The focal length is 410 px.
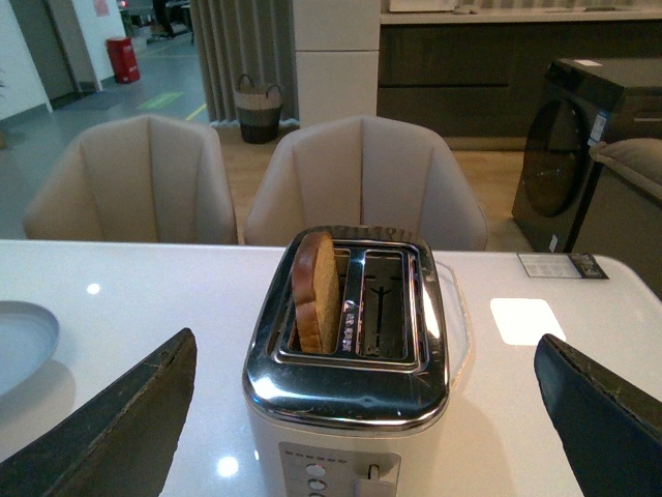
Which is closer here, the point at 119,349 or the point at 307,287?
the point at 307,287

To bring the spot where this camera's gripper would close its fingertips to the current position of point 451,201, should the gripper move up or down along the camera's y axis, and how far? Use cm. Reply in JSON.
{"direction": "up", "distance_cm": 13.1}

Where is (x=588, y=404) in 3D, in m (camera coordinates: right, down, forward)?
(0.051, 0.030, 0.082)

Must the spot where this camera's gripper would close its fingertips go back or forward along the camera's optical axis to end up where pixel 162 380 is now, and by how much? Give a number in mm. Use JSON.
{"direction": "back", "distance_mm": 19}

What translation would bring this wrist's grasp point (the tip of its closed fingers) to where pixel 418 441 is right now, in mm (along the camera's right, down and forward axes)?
(50, 102, 171)

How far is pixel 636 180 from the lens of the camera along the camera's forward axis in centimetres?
136.7

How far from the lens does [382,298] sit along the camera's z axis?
17.91 inches

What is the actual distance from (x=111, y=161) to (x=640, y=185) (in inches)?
62.40

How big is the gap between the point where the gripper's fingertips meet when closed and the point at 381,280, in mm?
343

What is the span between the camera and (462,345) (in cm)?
56.5

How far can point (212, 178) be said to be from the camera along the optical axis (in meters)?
0.900

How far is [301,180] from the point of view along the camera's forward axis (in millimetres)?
886

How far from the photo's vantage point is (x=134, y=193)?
38.64 inches

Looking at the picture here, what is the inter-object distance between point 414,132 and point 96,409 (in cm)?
89.7

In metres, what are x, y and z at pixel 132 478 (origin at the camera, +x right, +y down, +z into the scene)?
(-0.036, 0.041, 0.074)

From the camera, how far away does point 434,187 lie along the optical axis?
34.69 inches

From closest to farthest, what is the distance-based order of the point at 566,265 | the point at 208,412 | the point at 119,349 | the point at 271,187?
the point at 208,412 < the point at 119,349 < the point at 566,265 < the point at 271,187

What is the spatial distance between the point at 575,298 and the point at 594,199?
1.225m

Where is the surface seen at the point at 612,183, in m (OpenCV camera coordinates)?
(1.052, -0.260, 1.524)

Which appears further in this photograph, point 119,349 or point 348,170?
point 348,170

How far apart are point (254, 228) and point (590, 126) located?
1528 mm

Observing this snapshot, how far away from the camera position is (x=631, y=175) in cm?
138.8

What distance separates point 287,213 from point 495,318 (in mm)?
458

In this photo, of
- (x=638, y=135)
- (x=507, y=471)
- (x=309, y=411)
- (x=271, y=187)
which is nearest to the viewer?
(x=309, y=411)

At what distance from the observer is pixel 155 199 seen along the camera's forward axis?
0.993 metres

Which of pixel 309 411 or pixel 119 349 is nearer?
pixel 309 411

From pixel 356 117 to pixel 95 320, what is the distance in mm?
654
